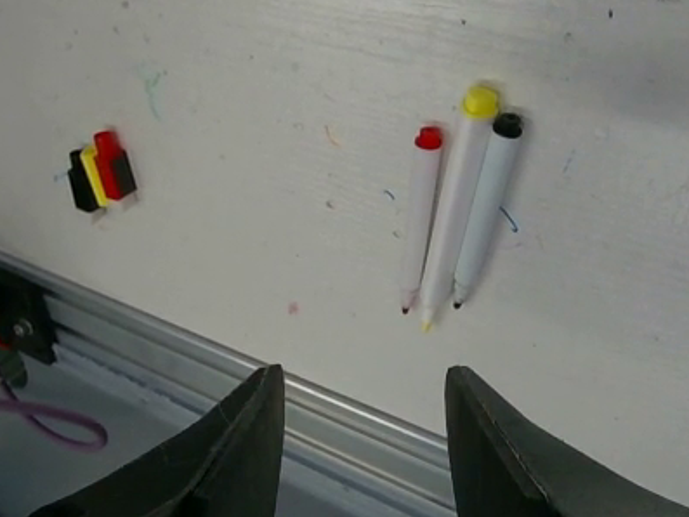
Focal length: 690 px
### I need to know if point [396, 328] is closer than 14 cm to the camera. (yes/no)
No

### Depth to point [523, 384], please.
28.7 cm

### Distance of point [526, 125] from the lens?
22.4 cm

